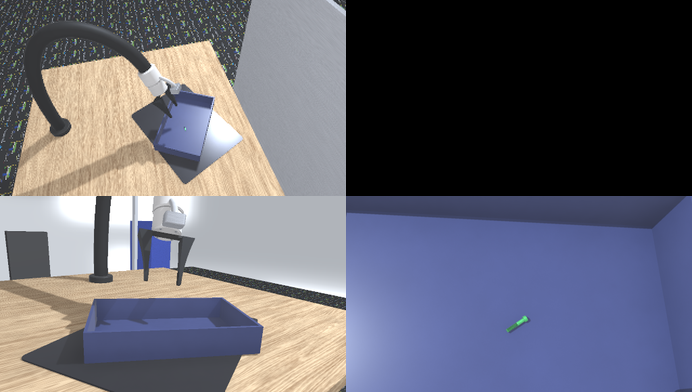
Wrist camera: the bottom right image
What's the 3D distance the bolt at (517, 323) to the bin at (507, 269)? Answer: 1.8 inches
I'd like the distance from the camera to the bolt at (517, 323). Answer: 8.3 inches
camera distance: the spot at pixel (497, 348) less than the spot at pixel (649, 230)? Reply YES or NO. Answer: YES
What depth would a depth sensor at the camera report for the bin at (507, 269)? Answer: 8.9 inches
